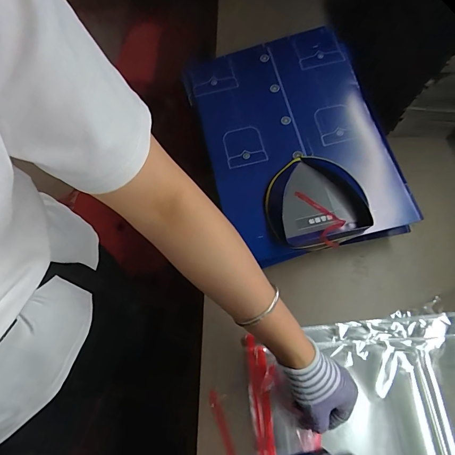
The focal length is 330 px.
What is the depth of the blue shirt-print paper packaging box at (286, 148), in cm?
55.5
